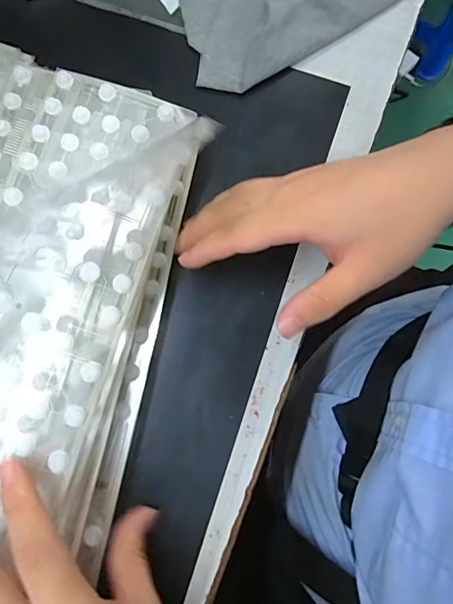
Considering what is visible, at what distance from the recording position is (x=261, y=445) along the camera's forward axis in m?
0.301

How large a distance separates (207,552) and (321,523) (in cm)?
13.3

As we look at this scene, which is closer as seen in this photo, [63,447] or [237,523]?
[63,447]

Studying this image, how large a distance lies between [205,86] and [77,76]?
0.344 feet

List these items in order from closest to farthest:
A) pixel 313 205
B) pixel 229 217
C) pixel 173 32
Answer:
pixel 313 205, pixel 229 217, pixel 173 32

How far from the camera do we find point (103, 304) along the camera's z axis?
24.6 cm

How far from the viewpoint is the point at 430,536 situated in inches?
9.56

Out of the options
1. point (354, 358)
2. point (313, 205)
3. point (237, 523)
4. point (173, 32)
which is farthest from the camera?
point (354, 358)

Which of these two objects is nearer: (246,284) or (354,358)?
(246,284)

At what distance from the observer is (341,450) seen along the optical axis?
1.219 ft

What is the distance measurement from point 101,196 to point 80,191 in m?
0.013

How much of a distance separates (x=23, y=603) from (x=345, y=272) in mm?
217

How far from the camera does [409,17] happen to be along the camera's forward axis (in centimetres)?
34.3

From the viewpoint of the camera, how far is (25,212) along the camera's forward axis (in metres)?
0.248

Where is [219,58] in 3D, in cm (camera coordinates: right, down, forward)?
(-0.6, -18.8, 32.4)

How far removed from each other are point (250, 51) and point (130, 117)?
4.93 inches

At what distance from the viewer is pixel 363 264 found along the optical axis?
23.5 centimetres

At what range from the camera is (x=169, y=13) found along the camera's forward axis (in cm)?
33.1

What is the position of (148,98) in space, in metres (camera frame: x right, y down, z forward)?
(-0.049, -0.127, 0.262)

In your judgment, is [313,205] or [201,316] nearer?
[313,205]

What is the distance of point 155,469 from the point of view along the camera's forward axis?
0.290 metres

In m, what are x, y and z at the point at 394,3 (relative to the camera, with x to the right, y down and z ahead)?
(0.133, -0.239, 0.342)

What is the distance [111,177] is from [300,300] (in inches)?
5.20
